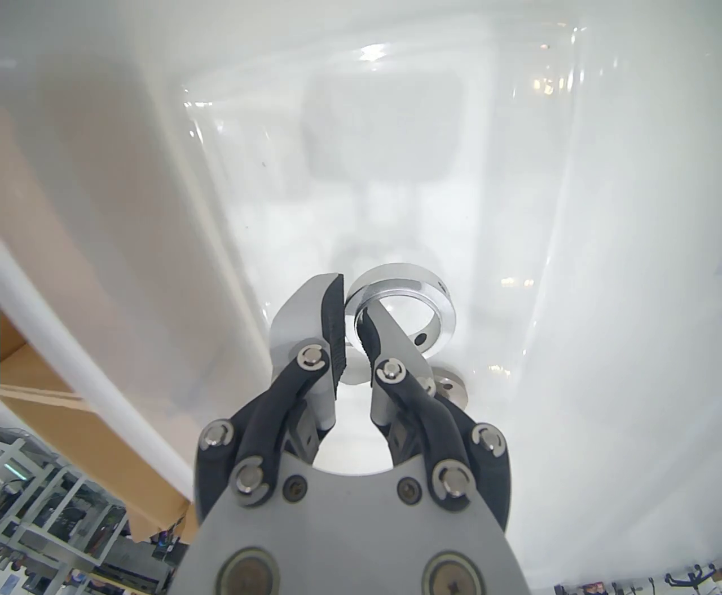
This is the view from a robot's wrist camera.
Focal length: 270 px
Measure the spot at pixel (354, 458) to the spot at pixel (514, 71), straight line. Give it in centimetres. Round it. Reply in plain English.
Close to 31 centimetres.
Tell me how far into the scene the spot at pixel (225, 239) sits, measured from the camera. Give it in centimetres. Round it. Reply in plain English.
Estimated at 16 centimetres.
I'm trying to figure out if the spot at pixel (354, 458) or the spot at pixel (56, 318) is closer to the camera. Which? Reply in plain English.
The spot at pixel (56, 318) is closer.
